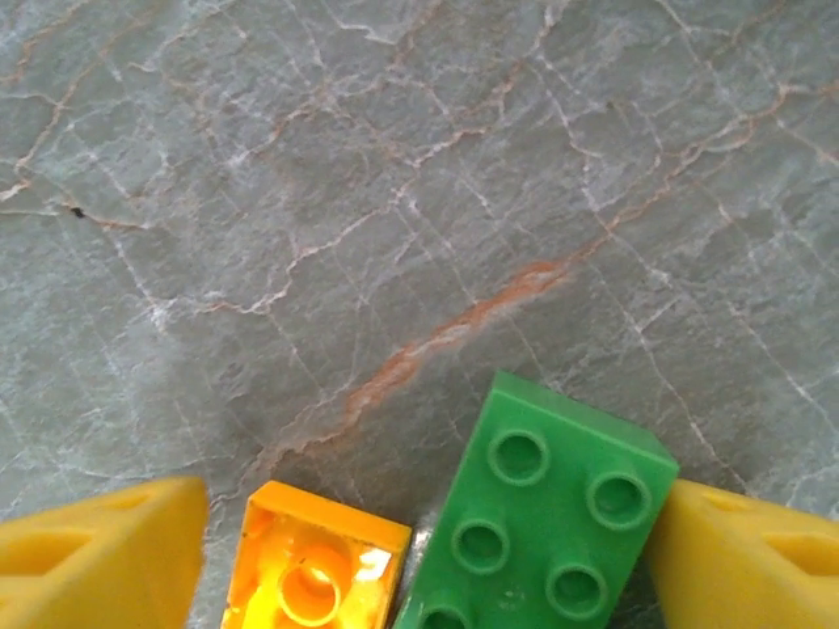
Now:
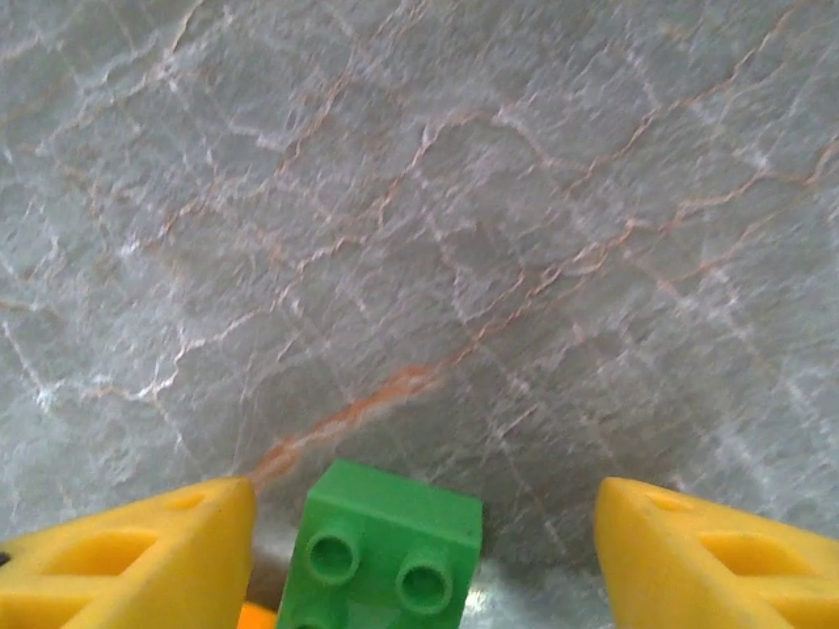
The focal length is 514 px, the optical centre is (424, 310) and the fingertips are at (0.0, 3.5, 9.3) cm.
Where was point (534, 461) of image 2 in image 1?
[677, 358]
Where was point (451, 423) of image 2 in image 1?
[584, 320]
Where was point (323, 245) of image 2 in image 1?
[440, 140]
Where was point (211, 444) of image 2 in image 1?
[327, 356]
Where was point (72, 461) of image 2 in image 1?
[188, 379]
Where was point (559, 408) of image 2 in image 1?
[704, 298]
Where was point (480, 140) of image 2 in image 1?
[609, 14]
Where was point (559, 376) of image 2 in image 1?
[703, 264]
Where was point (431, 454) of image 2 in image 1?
[563, 354]
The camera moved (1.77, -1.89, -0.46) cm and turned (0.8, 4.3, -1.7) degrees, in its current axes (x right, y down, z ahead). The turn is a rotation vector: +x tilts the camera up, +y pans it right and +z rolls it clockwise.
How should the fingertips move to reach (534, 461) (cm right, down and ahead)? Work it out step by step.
Same point in image 1: (677, 358)
Lens distortion: small
Corrected for the turn = (677, 358) rotated by (-0.8, -4.3, 1.7) degrees = (629, 370)
Disparity in x = 629 - 534 = 95 px
Pixels from centre = 629 - 424 = 205 px
Depth = (focal length × move right - pixels from centre × move ahead) / disparity = (514 × 1.77 - 205 × (-0.46)) / 95 = (909.78 - (-94.3)) / 95 = 1004.08 / 95 = 10.6 cm
Right of the camera = (x - centre x) × depth / focal length = (534 - 424) × 10.6 / 514 = 2.3 cm
Down from the camera = (y - centre y) × depth / focal length = (461 - 310) × 10.6 / 514 = 3.1 cm
From the fingertips = (right, down, depth) - fingertips = (2.3, 3.1, 10.6) - (0.0, 3.5, 9.3) = (2.3, -0.4, 1.3) cm
If I closed now, would that point be between the fingertips? maybe
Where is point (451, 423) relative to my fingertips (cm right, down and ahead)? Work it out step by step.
Same point in image 1: (584, 320)
Lens distortion: small
Corrected for the turn = (584, 320) rotated by (-0.8, -4.3, 1.7) degrees = (542, 331)
Disparity in y = 331 - 423 = -92 px
Pixels from centre = 331 - 310 = 21 px
Depth = (focal length × move down - pixels from centre × move ahead) / disparity = (514 × (-1.89) - 21 × (-0.46)) / (-92) = (-971.46 - (-9.66)) / (-92) = -961.8 / (-92) = 10.5 cm
Right of the camera = (x - centre x) × depth / focal length = (451 - 424) × 10.5 / 514 = 0.6 cm
Down from the camera = (y - centre y) × depth / focal length = (423 - 310) × 10.5 / 514 = 2.3 cm
From the fingertips = (right, down, depth) - fingertips = (0.6, 2.3, 10.5) - (0.0, 3.5, 9.3) = (0.6, -1.2, 1.2) cm
If I closed now, would that point be between the fingertips? maybe
